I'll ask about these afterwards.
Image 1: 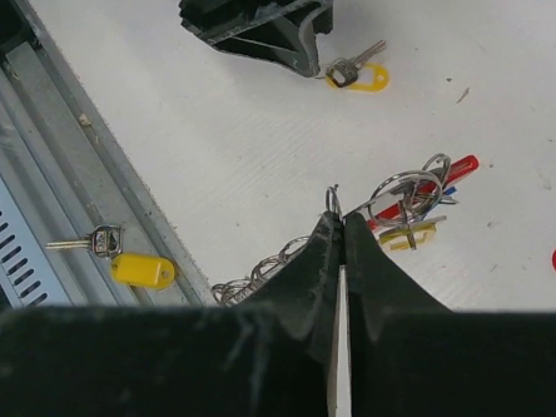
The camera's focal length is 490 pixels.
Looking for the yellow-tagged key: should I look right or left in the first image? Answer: left
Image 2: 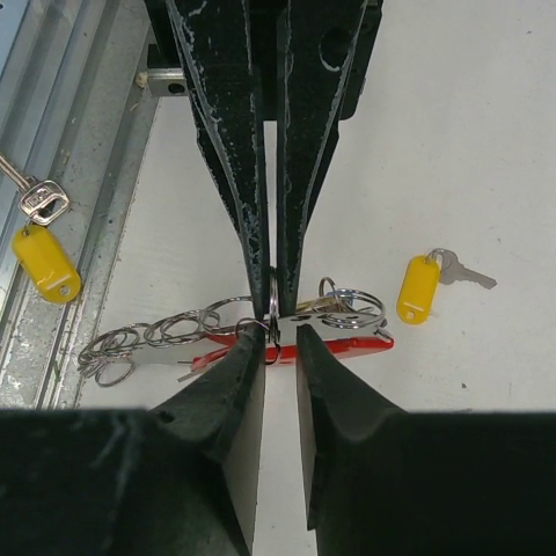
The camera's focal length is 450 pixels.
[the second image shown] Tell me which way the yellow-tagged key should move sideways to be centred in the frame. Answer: right
